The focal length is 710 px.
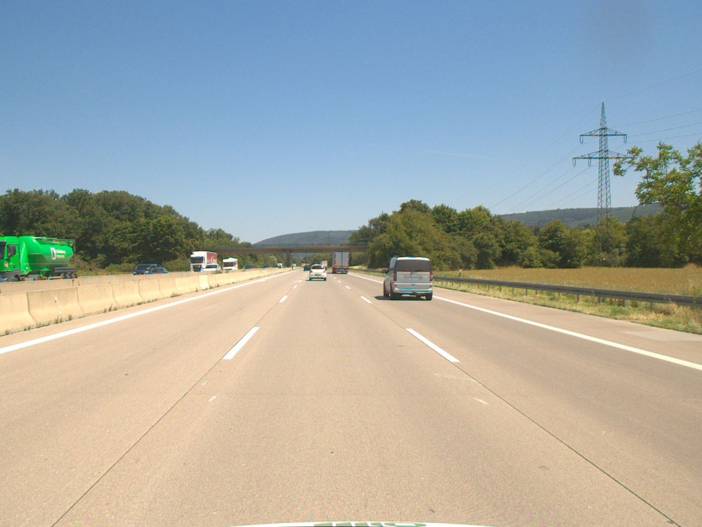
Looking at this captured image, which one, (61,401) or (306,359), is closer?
(61,401)

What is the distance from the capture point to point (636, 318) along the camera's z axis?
21.8m

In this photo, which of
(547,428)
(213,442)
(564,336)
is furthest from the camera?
(564,336)

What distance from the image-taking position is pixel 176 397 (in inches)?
320

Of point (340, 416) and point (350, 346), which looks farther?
point (350, 346)

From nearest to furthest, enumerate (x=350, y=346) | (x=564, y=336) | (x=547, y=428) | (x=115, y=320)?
1. (x=547, y=428)
2. (x=350, y=346)
3. (x=564, y=336)
4. (x=115, y=320)

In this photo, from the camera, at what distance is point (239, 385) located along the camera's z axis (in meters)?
9.04

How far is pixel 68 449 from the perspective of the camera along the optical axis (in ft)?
19.3

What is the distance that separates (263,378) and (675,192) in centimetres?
2705

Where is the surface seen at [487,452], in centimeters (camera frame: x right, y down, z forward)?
(114, 150, 595)

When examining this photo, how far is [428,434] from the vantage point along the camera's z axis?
652 centimetres

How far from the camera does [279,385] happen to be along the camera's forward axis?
898 cm

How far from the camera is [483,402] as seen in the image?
812 centimetres

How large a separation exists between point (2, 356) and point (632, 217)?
31.0 meters

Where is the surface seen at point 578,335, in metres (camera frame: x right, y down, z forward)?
(5.14, 1.55, 16.21)

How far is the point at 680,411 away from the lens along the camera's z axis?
779 centimetres

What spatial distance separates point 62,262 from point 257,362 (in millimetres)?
48228

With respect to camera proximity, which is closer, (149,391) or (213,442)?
(213,442)

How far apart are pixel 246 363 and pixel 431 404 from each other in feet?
13.5

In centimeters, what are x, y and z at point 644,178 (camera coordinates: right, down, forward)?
(1383, -383, 3371)

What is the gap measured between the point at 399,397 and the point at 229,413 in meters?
2.08

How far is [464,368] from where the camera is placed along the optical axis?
35.3 ft

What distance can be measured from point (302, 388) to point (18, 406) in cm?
327
